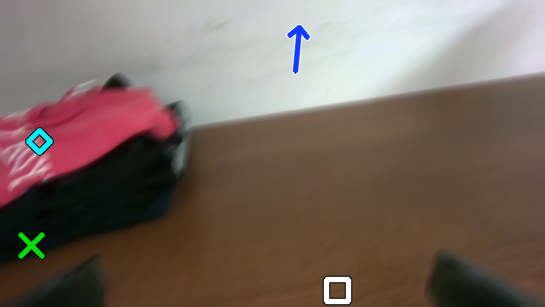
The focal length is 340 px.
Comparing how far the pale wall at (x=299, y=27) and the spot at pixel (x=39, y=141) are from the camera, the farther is the pale wall at (x=299, y=27).
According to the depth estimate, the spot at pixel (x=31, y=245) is 37.2 centimeters from the camera.
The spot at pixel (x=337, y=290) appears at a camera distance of 28.8 centimeters.
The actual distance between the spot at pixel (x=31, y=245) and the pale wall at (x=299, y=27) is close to 48.5 centimeters.
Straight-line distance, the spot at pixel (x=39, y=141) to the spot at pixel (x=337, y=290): 34.8 centimeters.
